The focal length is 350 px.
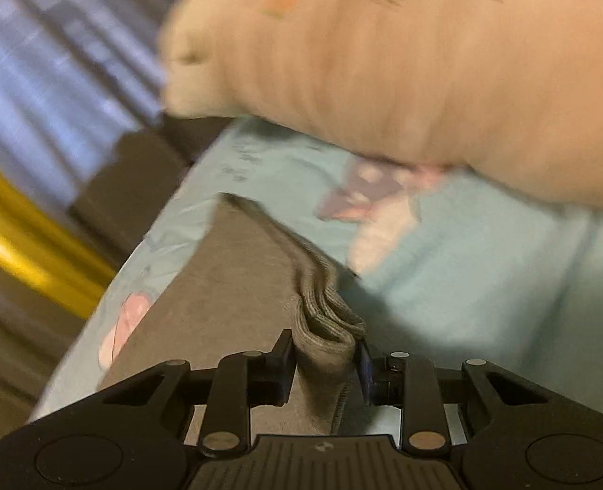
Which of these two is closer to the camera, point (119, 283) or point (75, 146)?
point (119, 283)

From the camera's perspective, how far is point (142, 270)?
453mm

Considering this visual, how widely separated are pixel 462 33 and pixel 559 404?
16.0cm

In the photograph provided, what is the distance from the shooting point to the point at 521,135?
13.4cm

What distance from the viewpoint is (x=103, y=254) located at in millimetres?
1166

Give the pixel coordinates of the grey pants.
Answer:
[226, 295]

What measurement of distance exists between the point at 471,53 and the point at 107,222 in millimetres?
1282

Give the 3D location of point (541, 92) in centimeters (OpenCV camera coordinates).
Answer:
(10.1, -6.7, 11.4)

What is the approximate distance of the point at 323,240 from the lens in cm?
25.8

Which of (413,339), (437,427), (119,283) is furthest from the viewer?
(119,283)

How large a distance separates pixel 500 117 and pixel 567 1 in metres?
0.071

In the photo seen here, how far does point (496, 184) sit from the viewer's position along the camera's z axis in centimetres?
18.5

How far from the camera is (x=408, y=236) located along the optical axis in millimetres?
207

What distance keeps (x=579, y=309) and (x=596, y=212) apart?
0.056m

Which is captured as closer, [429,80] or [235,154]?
[429,80]

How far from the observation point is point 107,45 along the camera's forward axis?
0.903 meters

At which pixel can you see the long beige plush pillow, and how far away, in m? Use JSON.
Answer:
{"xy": [437, 79], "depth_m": 0.154}

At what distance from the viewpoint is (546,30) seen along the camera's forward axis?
0.334ft

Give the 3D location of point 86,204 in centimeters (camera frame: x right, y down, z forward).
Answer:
(-76.9, -14.9, 108.1)
